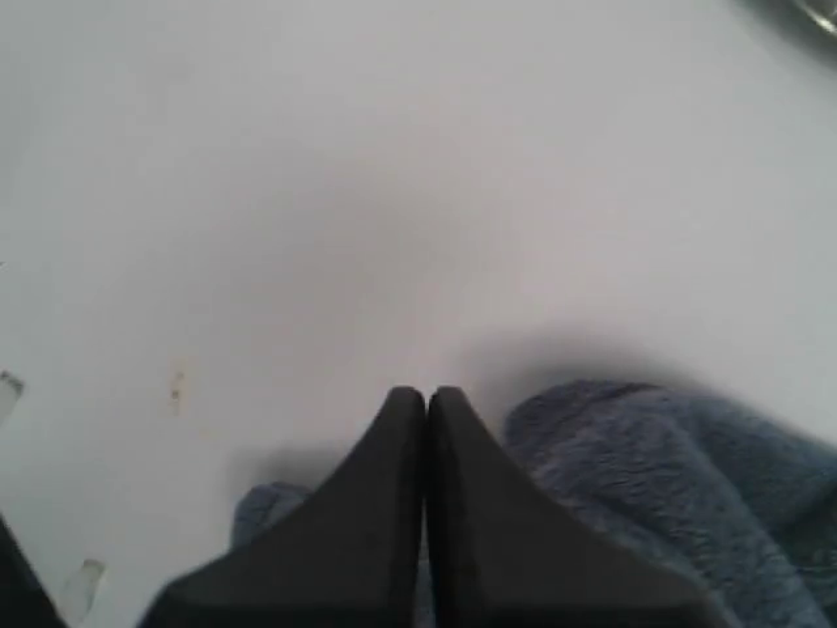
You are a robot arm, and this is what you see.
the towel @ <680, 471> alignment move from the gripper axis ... Right: 6.9 centimetres; down: 3.2 centimetres.
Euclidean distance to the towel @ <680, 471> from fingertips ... 8.7 centimetres.
